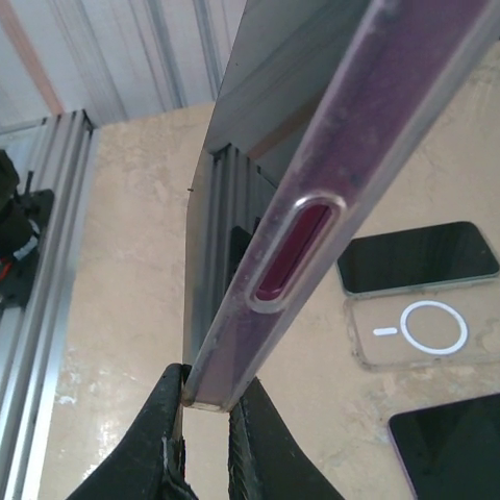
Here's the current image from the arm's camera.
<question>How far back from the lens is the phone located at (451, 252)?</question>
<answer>About 41.0 cm</answer>
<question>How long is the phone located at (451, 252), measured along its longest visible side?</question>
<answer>About 14.7 cm</answer>
